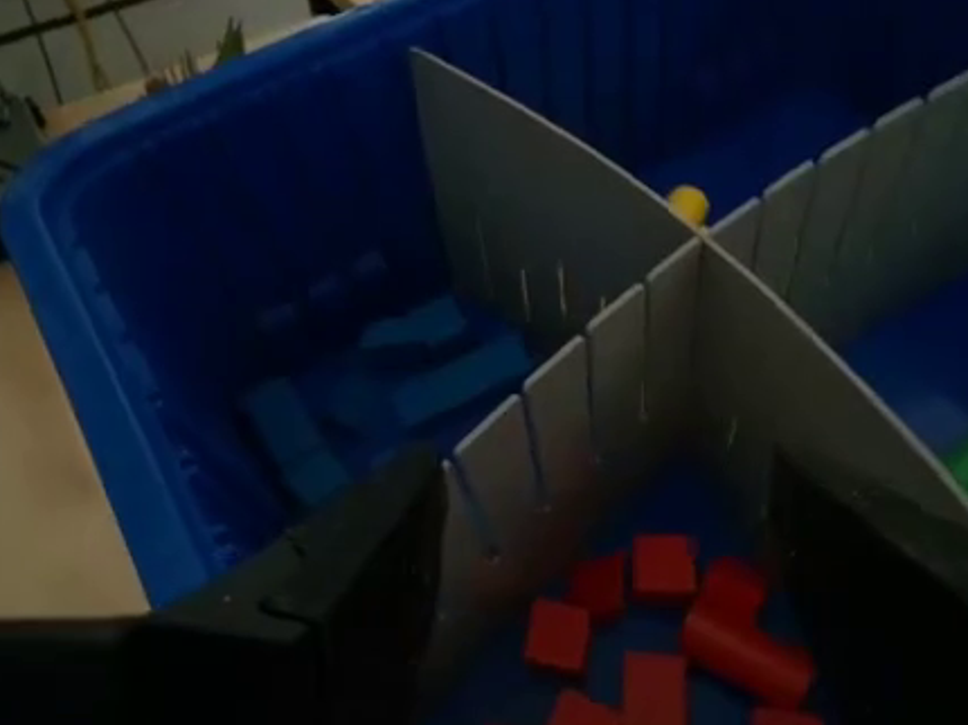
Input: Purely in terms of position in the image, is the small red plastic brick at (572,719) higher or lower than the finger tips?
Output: Lower.
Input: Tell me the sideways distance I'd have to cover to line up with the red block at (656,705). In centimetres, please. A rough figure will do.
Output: Right: 5 cm.
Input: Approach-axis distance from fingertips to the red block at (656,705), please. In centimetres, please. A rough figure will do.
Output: 16 cm.
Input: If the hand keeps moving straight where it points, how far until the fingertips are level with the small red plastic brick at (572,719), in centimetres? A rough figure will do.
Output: 15 cm.
